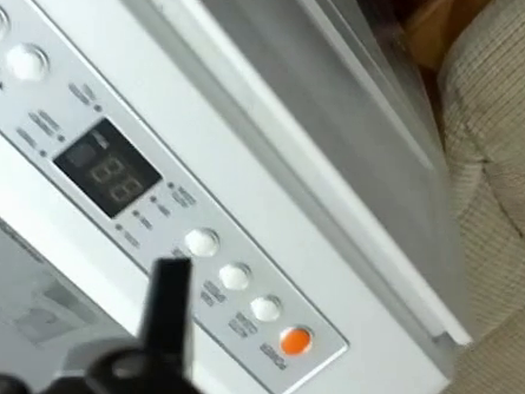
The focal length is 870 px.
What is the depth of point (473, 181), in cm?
85.3
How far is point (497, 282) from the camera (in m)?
0.934
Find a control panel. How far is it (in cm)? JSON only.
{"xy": [53, 87], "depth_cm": 34.4}
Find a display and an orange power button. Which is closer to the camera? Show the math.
Display: pixel (109, 168), depth ≈ 36.5 cm
Orange power button: pixel (295, 341), depth ≈ 42.6 cm
Depths: 36.5 < 42.6
Closer to the camera: display
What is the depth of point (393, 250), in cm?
42.8
